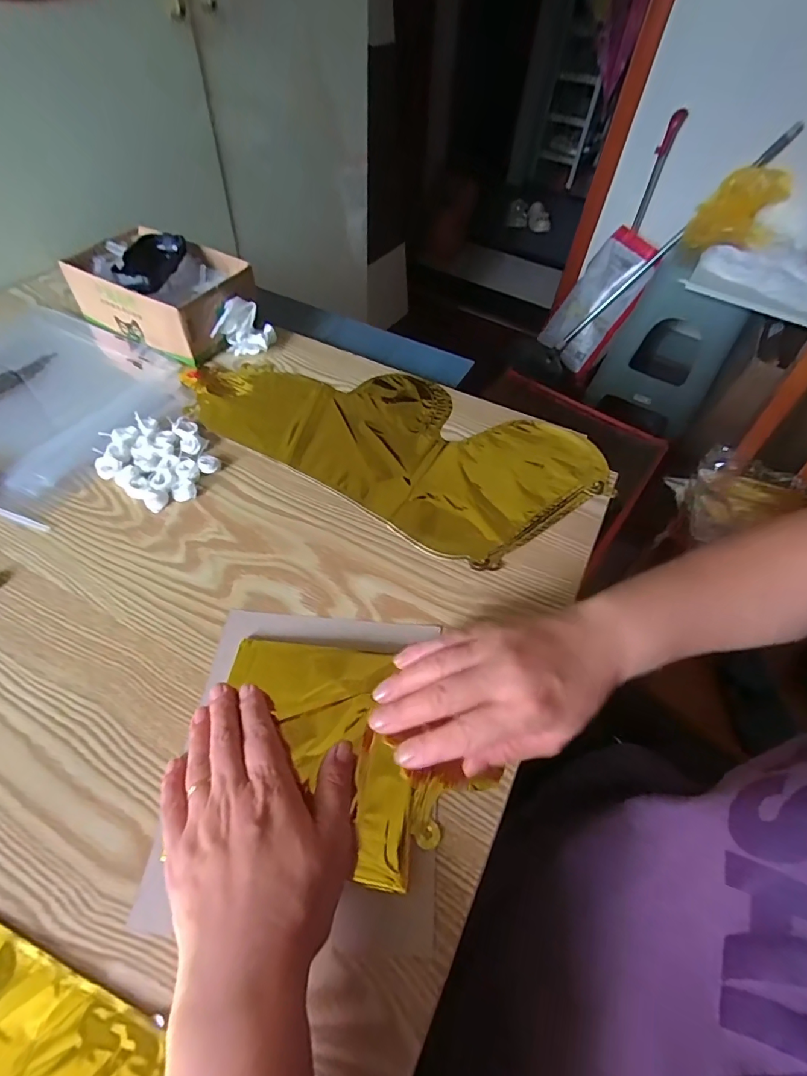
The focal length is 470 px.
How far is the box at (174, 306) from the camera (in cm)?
56.6
